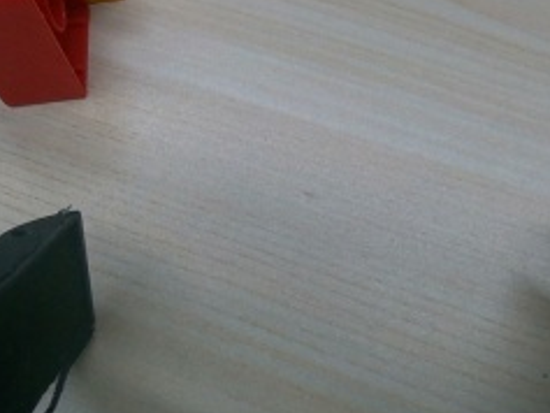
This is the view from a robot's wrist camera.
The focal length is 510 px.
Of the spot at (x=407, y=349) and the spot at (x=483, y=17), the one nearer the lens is the spot at (x=407, y=349).
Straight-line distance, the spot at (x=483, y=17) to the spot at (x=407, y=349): 9 cm.
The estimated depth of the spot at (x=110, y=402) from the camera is 9 cm.
